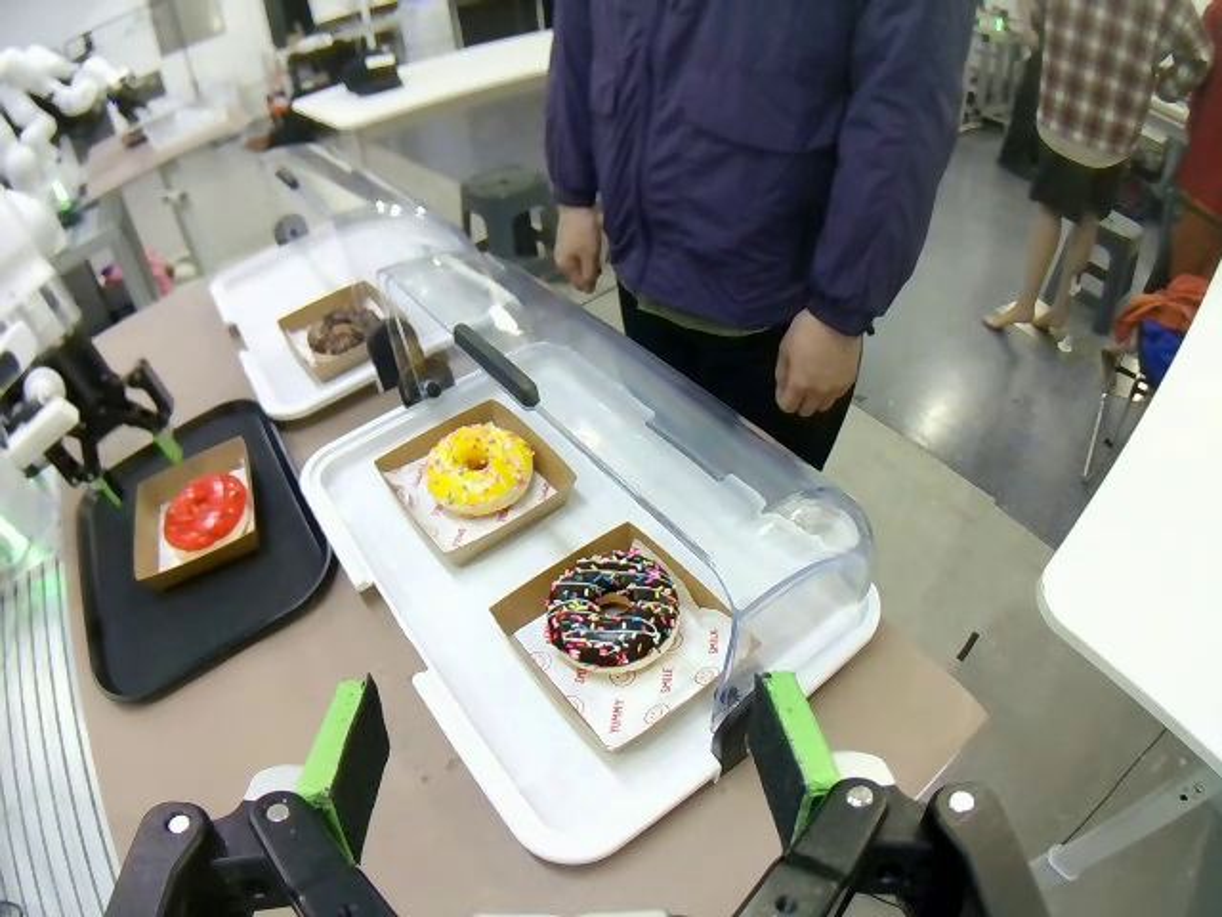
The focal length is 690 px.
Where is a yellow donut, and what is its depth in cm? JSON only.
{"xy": [482, 467], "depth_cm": 60.3}
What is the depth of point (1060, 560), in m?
0.504
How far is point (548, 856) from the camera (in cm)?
36.3
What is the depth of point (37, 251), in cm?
44.7
